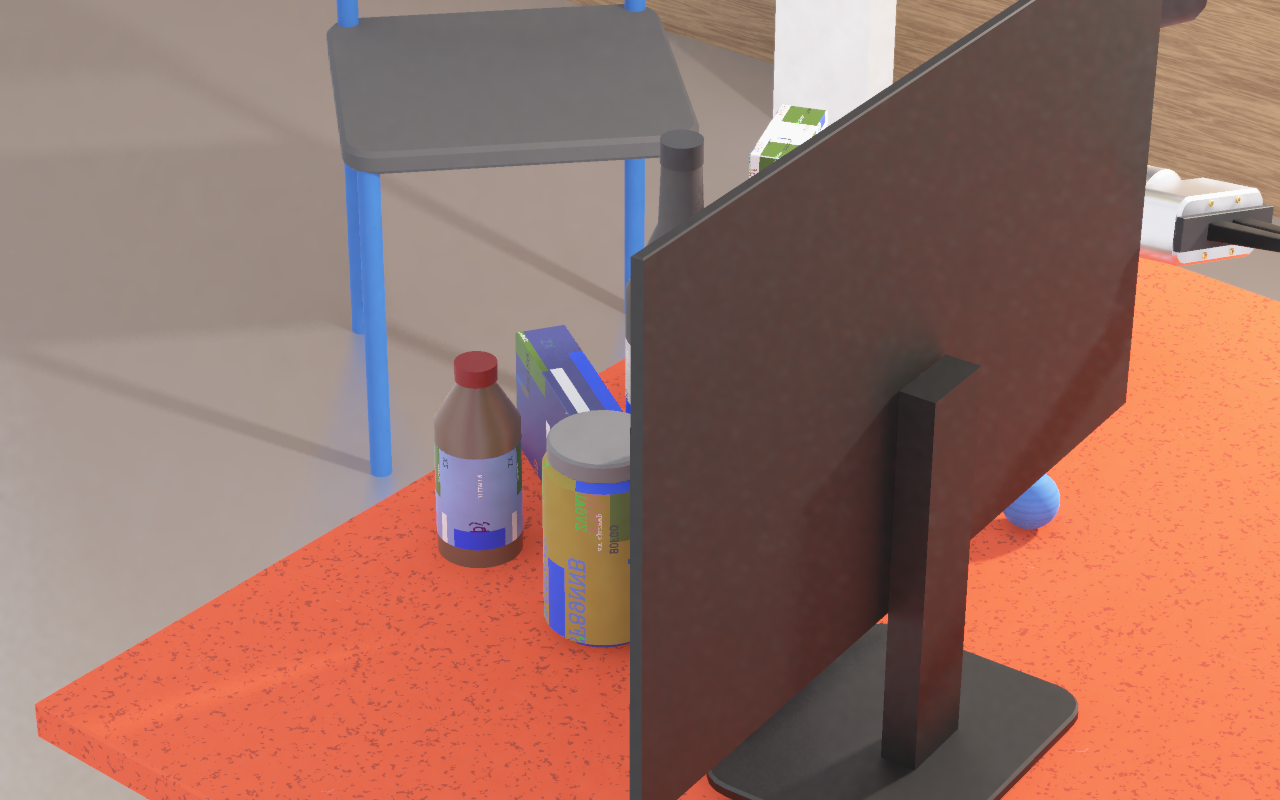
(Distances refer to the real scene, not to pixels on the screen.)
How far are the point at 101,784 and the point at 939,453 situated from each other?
1837 mm

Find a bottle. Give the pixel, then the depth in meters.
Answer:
[478, 468], 2.221 meters

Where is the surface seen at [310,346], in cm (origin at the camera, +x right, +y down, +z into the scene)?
(-45.2, -7.3, 441.0)

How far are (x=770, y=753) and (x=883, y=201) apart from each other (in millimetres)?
411

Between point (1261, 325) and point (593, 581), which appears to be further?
point (1261, 325)

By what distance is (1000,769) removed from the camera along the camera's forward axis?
2.044m

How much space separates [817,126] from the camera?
2.453 meters

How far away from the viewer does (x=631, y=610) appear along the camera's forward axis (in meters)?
1.742

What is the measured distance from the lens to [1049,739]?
207.4cm

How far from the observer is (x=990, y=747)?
2.065 m

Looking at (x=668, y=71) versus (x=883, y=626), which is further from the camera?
(x=668, y=71)

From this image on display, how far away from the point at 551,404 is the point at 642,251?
670mm

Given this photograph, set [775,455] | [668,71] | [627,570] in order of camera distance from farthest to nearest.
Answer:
[668,71], [627,570], [775,455]

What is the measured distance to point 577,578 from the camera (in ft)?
7.045

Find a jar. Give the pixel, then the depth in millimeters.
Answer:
(587,528), 2125 millimeters

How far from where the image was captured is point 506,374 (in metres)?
4.345

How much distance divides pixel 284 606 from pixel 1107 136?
0.647m

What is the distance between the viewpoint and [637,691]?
69.51 inches

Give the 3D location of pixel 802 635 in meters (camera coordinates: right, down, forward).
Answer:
(0.097, 0.140, 1.911)
